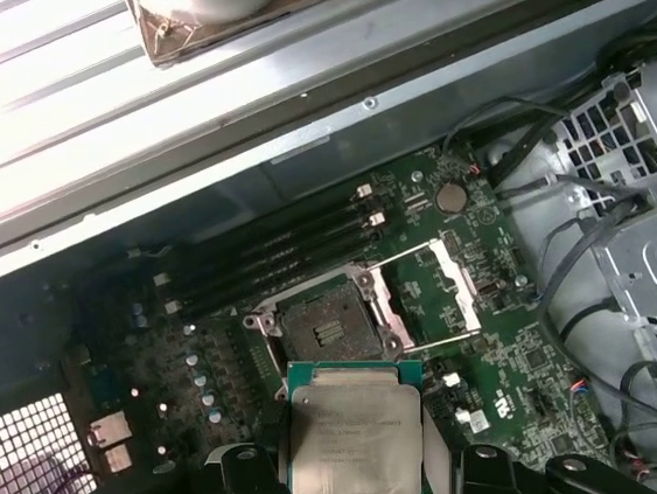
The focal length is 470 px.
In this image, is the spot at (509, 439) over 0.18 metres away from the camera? yes
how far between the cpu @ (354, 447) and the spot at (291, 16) about 0.321 metres
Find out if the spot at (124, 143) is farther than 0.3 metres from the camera yes
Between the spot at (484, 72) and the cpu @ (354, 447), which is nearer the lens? the cpu @ (354, 447)
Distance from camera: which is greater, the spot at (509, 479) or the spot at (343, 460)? the spot at (343, 460)
